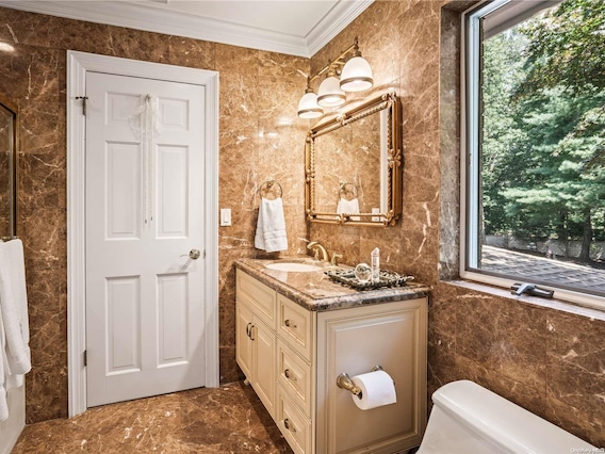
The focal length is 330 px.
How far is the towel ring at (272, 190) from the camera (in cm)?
243.4
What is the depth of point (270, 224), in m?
2.318
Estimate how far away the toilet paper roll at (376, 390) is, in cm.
125.9
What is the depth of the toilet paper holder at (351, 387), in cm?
130.5
